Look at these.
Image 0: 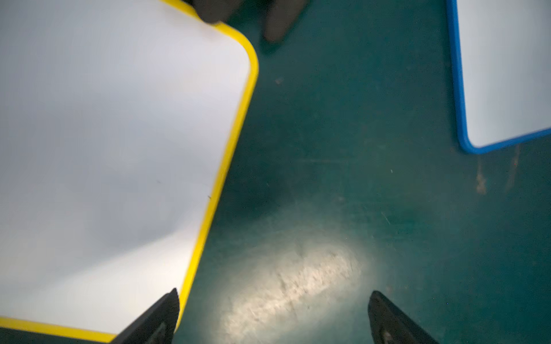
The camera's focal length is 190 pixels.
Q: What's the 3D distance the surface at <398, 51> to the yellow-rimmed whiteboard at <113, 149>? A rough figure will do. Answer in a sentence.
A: My estimate is 9 inches.
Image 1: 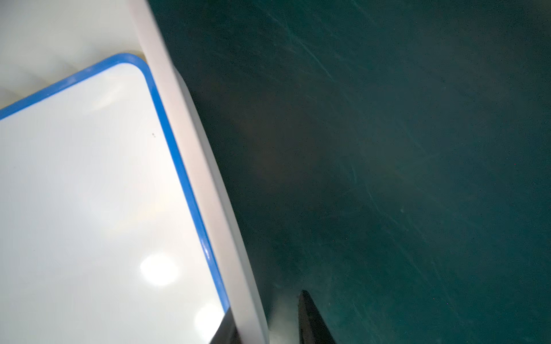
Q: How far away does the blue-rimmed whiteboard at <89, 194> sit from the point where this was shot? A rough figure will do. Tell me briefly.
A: 5 inches, roughly.
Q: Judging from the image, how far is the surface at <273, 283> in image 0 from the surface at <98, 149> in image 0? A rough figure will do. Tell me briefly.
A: About 6 inches.
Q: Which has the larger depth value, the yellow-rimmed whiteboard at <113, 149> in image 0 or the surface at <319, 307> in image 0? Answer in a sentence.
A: I think the surface at <319, 307> in image 0.
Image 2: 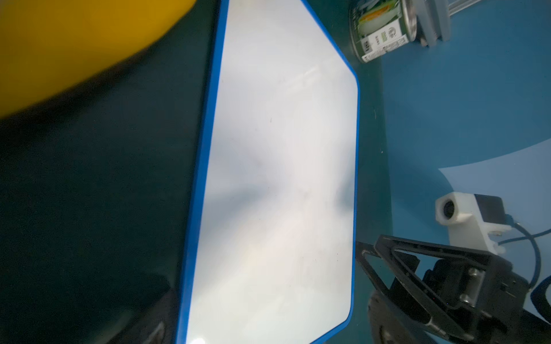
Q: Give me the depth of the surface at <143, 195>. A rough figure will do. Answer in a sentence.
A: I'd estimate 3 inches.
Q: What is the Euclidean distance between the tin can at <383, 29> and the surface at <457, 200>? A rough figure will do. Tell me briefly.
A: 8 inches
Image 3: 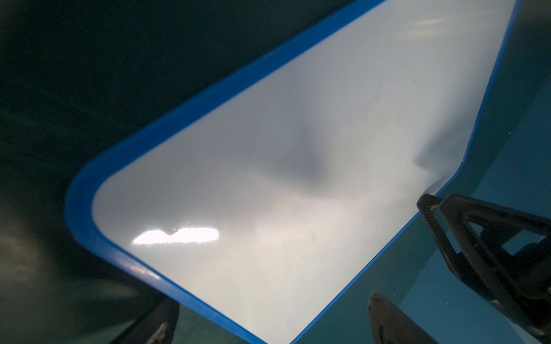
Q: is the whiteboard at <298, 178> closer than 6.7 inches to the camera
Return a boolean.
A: true
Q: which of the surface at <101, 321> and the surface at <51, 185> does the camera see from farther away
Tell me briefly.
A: The surface at <101, 321>, I'd say.
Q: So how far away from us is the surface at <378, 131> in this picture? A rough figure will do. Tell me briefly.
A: 5 inches.
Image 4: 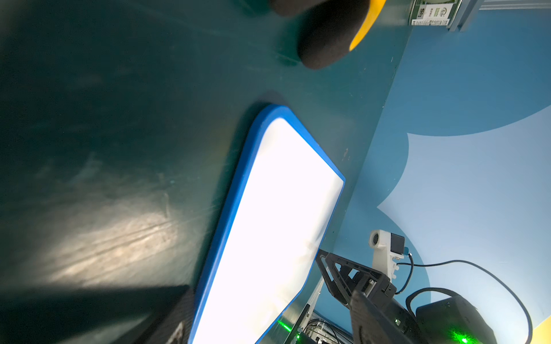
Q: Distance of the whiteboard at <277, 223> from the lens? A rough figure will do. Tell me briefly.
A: Close to 6 inches.
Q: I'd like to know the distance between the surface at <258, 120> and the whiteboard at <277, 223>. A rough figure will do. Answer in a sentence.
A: I'd say 3 inches.
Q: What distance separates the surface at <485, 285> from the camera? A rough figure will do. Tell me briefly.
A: Maybe 19 inches.
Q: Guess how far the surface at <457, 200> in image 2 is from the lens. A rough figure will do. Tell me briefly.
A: Estimated at 8 inches.
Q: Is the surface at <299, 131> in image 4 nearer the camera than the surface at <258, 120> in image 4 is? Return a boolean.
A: false
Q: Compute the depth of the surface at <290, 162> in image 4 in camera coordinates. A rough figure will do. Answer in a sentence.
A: The camera is 5 inches from the surface at <290, 162> in image 4.
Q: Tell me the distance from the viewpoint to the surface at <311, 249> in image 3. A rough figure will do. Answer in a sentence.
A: I'd estimate 5 inches.
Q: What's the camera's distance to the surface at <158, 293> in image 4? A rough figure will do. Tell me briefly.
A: Maybe 3 inches.
